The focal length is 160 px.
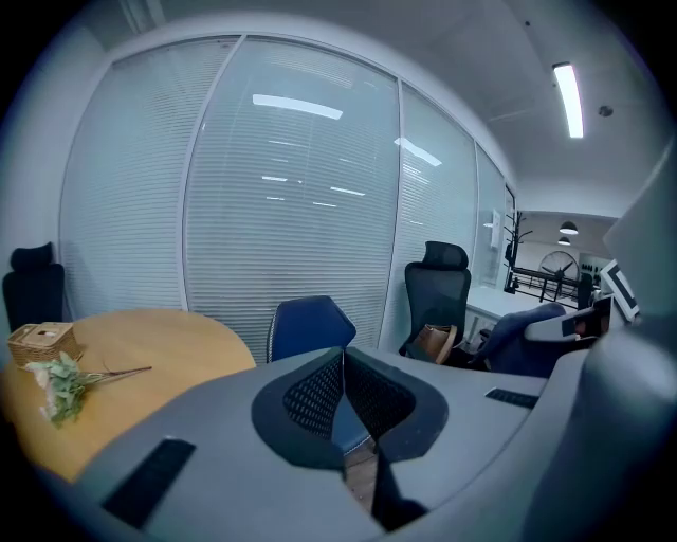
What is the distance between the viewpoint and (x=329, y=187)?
0.692 metres

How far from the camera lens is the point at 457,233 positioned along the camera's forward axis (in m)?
1.128

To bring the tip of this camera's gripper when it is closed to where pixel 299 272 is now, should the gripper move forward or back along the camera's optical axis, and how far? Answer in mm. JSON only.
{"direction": "forward", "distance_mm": 608}

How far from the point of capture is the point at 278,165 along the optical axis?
588 millimetres

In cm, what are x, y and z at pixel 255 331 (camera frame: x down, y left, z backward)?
(29.2, 40.2, -68.8)

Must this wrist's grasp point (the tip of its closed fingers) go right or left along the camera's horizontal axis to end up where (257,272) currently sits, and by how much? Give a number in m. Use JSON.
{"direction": "left", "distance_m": 0.362}

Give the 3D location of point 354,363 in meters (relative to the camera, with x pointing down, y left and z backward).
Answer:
(0.058, -0.010, -0.091)

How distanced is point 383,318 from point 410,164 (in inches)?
38.71

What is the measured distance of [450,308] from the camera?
86.2 cm

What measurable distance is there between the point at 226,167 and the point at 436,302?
1.258m

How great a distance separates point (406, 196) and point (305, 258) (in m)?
0.698

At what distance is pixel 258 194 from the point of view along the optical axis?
58.5 cm

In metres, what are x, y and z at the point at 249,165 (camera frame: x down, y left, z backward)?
(-0.441, 0.376, -0.542)

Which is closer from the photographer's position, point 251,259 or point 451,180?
point 251,259

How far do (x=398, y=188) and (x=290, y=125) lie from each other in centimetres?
65.3

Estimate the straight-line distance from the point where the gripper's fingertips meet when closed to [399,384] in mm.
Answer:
52

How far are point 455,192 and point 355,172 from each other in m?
0.920

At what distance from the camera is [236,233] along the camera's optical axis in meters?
0.584

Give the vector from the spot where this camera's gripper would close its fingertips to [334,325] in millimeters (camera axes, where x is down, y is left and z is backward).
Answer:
(203, 29, -618)

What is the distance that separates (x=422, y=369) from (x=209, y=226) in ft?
2.527

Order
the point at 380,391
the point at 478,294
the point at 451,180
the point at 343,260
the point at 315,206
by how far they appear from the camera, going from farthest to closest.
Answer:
the point at 478,294 > the point at 451,180 > the point at 343,260 > the point at 315,206 > the point at 380,391

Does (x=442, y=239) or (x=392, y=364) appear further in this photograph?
(x=442, y=239)

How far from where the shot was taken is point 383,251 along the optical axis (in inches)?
34.28

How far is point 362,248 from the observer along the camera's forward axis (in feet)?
2.680

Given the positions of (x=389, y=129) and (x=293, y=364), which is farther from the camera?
(x=389, y=129)

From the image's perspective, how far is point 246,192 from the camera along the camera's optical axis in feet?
1.852

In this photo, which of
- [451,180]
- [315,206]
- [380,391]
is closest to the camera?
[380,391]
